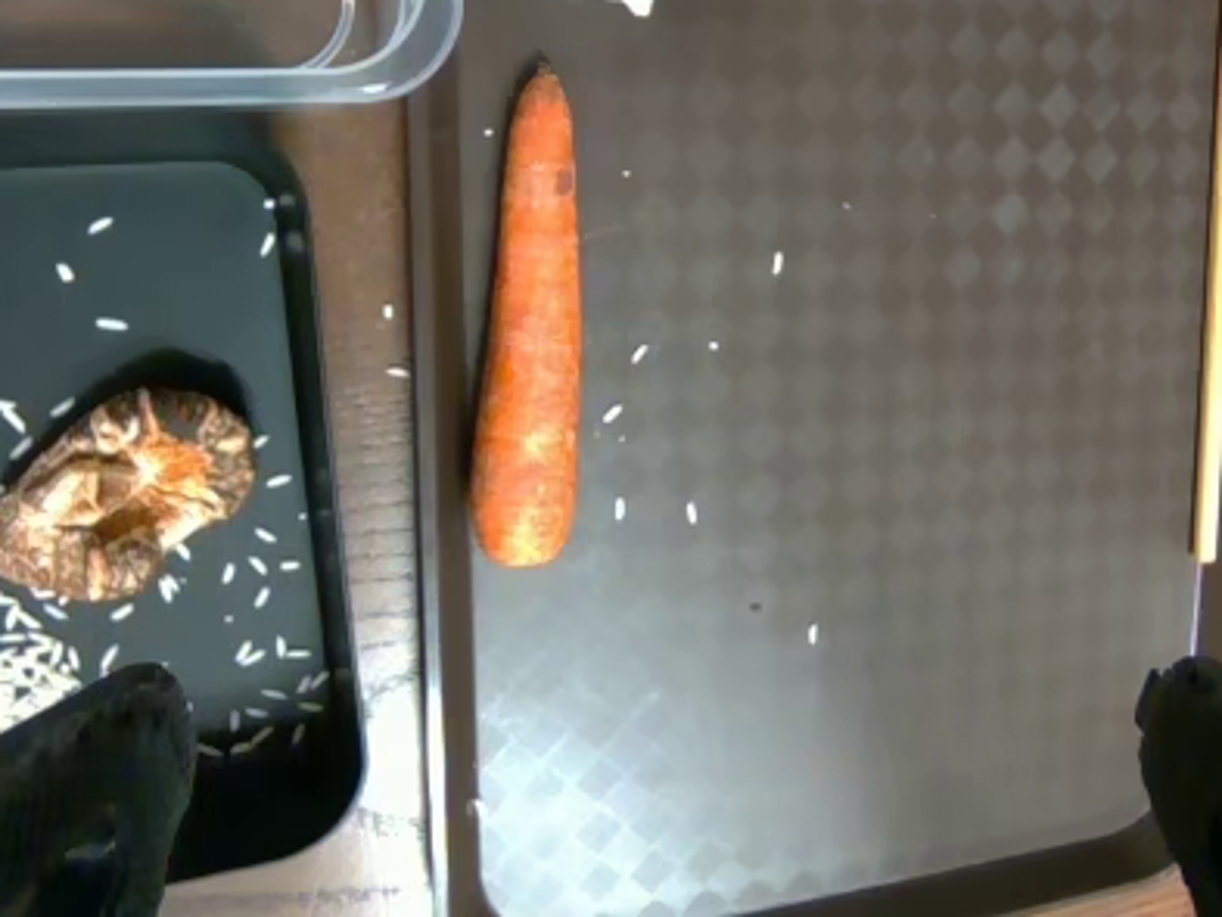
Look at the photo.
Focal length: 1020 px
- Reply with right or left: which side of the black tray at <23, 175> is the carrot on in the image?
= right
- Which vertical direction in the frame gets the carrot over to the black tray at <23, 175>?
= up
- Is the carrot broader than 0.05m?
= Nope.
